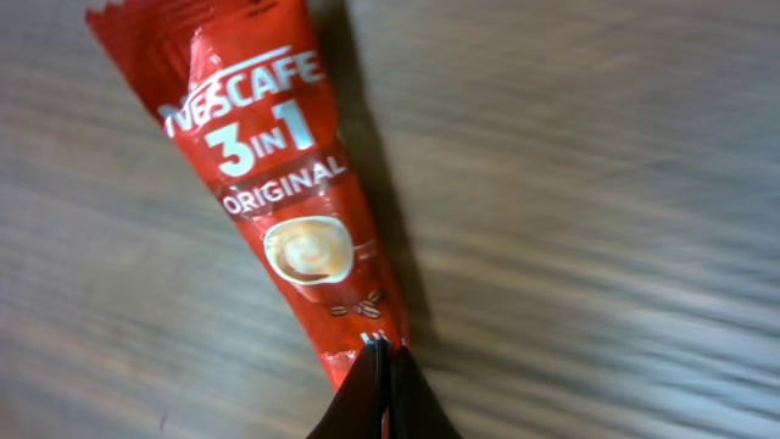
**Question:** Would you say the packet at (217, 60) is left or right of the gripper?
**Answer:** For the packet at (217, 60), it's left.

